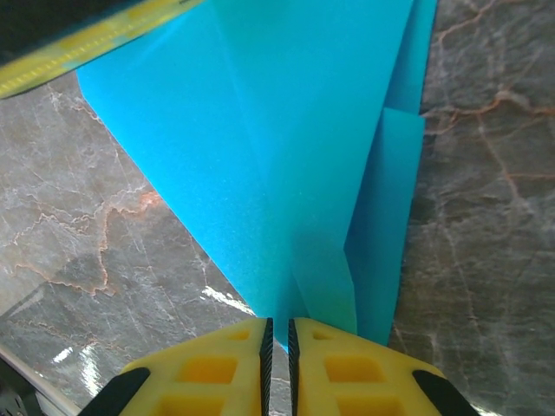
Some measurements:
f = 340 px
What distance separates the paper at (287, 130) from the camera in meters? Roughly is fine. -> 0.07 m
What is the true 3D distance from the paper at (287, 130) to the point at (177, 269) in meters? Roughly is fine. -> 0.07 m
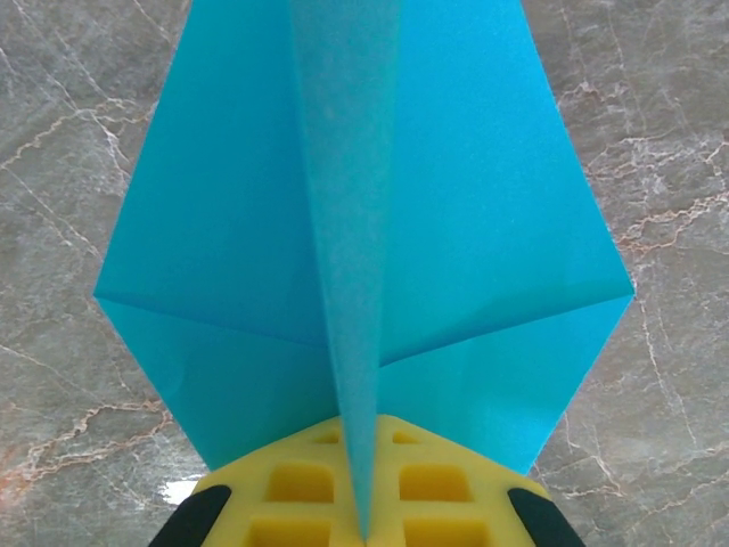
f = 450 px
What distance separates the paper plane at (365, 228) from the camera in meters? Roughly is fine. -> 0.09 m
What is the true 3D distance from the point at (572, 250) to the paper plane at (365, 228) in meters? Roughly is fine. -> 0.04 m
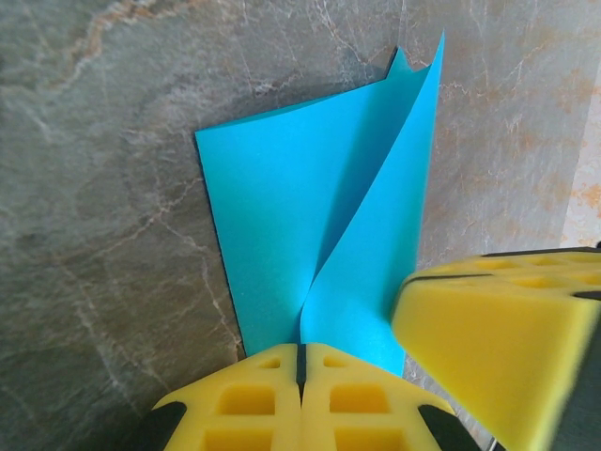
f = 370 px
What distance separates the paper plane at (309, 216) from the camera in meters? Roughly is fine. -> 0.09 m
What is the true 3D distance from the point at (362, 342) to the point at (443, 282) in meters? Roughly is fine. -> 0.03 m
